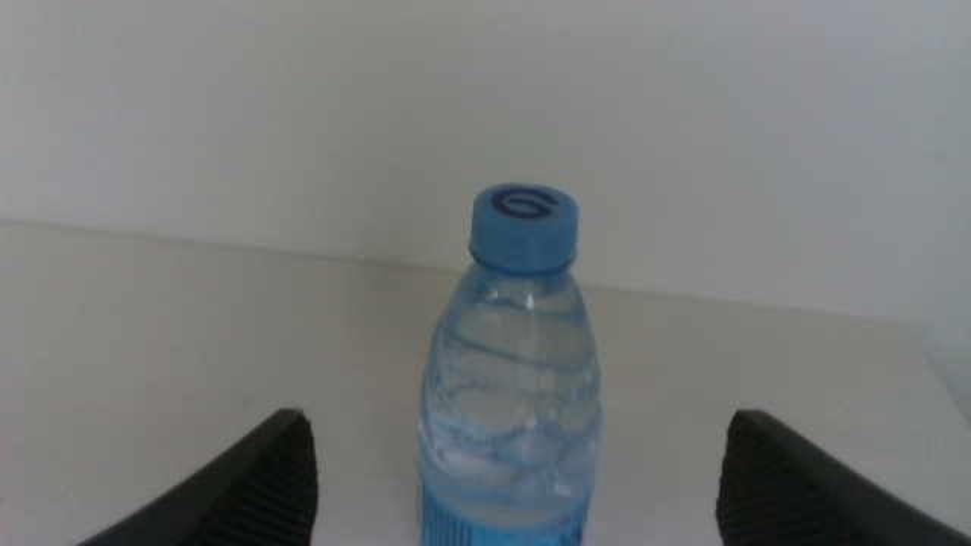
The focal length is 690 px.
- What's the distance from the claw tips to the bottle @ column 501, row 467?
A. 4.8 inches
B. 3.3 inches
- A
